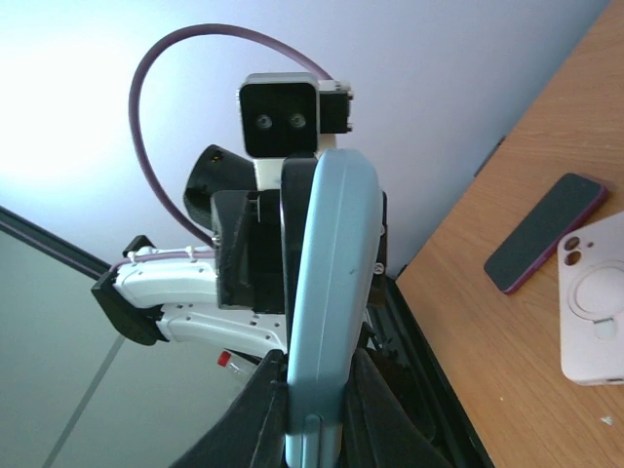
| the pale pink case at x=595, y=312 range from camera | 0.306 meters |
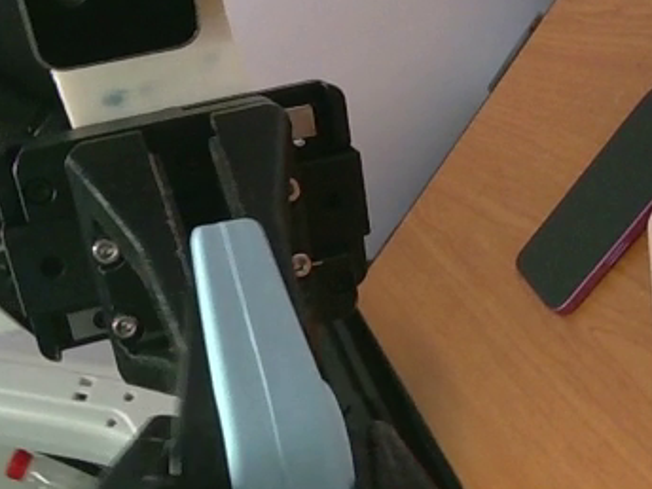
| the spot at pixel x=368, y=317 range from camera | 0.659 meters |
